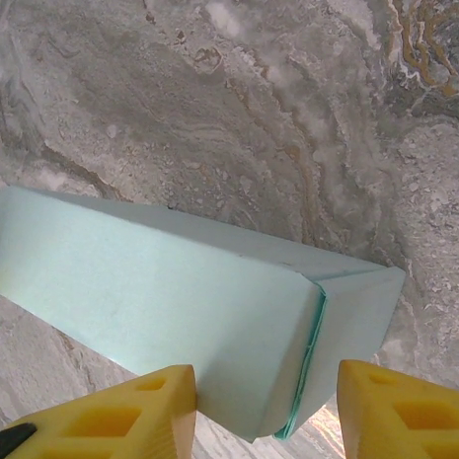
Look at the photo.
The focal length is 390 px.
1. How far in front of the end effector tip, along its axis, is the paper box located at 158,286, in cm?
2.8
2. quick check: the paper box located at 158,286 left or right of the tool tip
left
